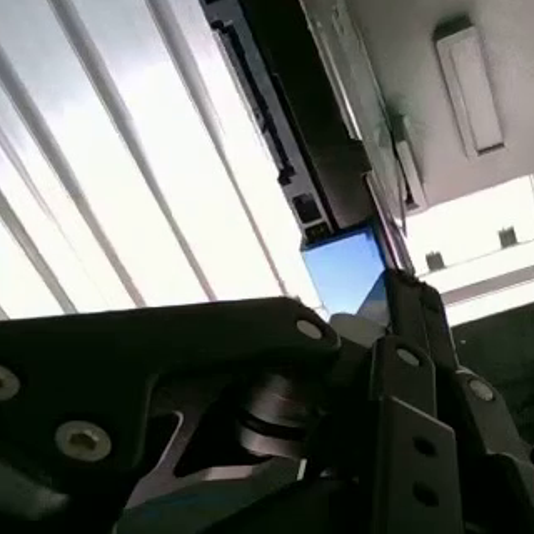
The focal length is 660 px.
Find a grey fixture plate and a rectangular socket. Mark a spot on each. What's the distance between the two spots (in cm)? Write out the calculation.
Grey fixture plate: at (401, 2), depth ~ 27.6 cm
Rectangular socket: at (456, 42), depth ~ 27.8 cm
Offset across the image ~ 2.8 cm
Depth offset = 27.8 - 27.6 = 0.2 cm
Straight-line distance = sqrt(offset across the image**2 + depth offset**2) = sqrt(2.8**2 + 0.2**2) = 2.8 cm
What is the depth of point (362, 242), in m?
0.18
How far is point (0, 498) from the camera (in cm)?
7.0
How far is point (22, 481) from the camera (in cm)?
6.8
